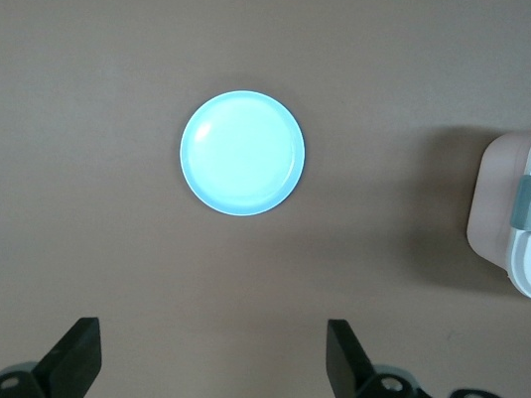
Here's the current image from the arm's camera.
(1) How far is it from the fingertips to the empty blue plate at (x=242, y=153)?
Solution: 44.3 cm
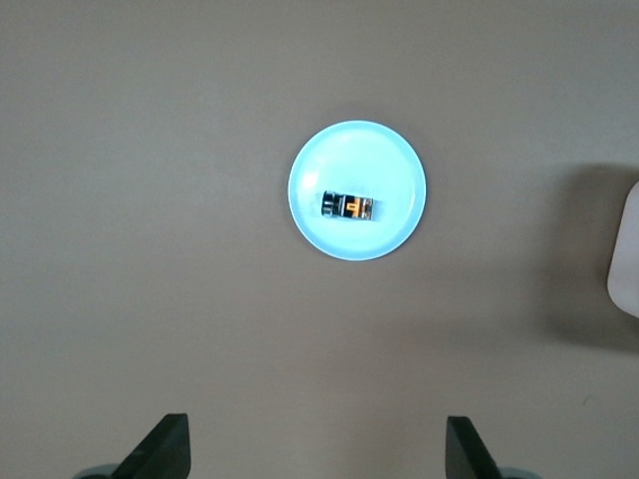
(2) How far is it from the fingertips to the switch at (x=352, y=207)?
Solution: 43.7 cm
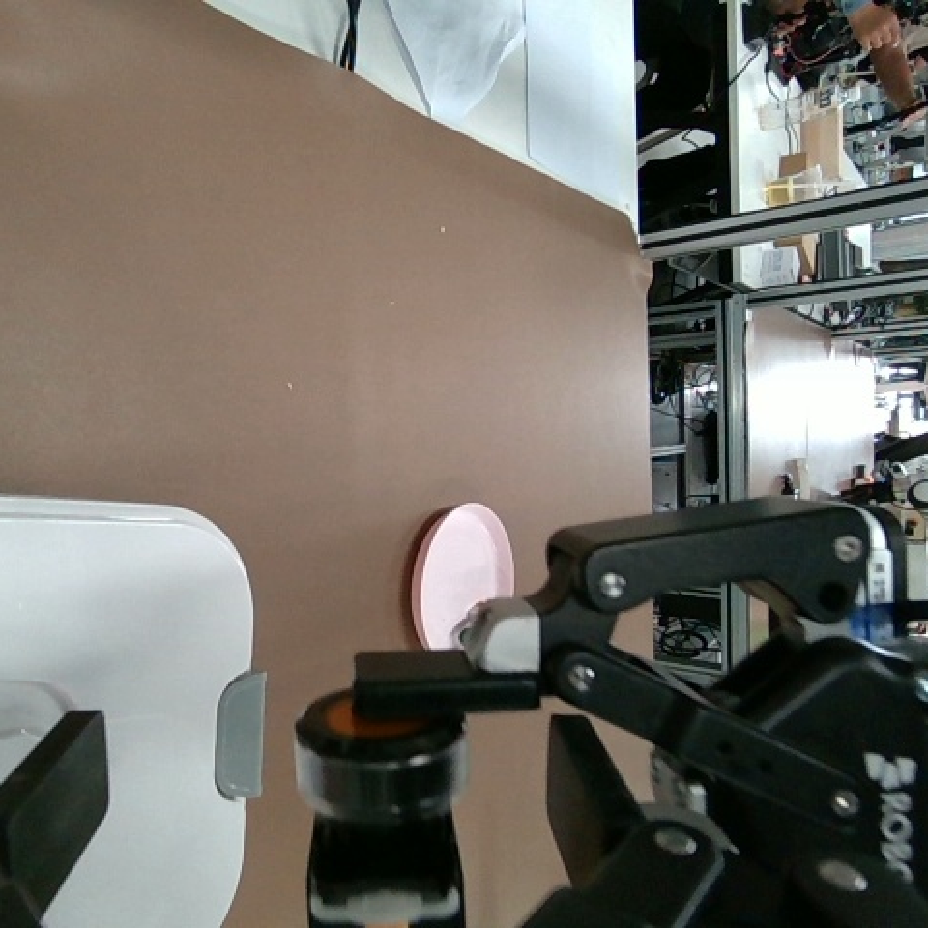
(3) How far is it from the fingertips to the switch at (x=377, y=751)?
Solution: 1.6 cm
